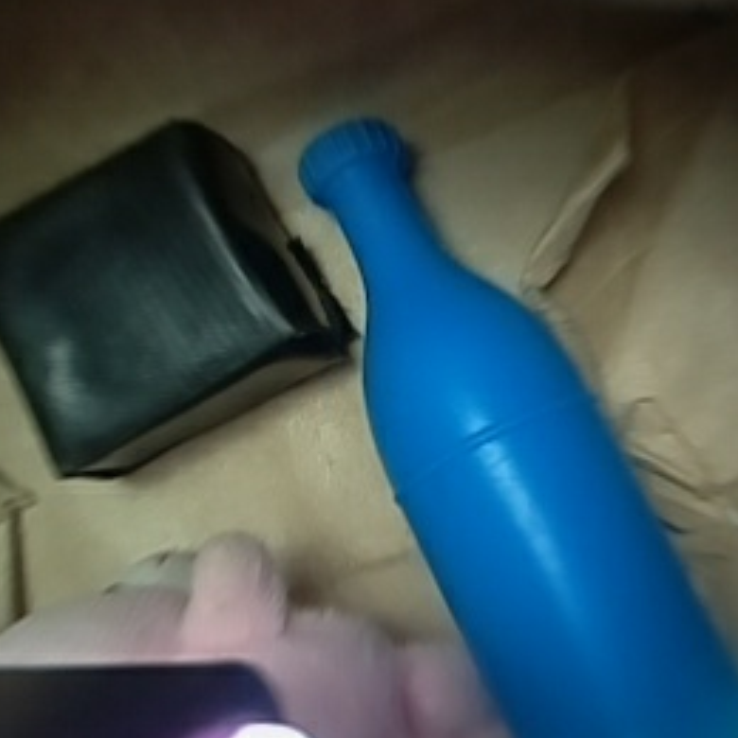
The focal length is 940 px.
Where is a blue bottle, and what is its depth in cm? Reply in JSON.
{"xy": [611, 676], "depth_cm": 12.2}
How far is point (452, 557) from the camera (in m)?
0.132
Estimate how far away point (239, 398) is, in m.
0.148
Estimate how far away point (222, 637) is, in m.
0.126
